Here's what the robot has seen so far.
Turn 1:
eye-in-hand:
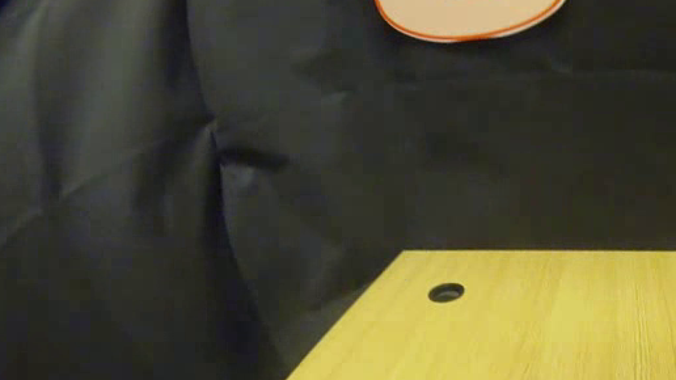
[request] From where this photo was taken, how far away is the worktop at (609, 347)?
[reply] 34.0cm from the camera.
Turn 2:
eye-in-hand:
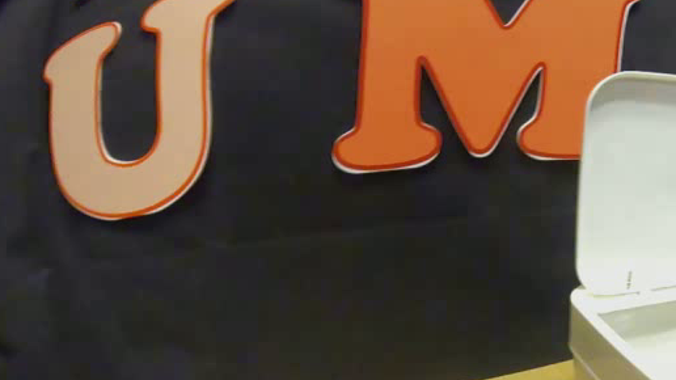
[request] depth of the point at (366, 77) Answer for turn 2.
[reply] 44.7cm or so.
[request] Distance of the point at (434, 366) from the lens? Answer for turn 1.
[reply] The depth is 41.7cm.
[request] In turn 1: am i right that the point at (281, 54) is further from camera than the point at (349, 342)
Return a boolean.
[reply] True
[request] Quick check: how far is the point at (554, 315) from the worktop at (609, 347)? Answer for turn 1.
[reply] Looks like 9.6cm.
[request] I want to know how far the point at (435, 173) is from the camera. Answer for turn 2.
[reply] Maybe 47.0cm.
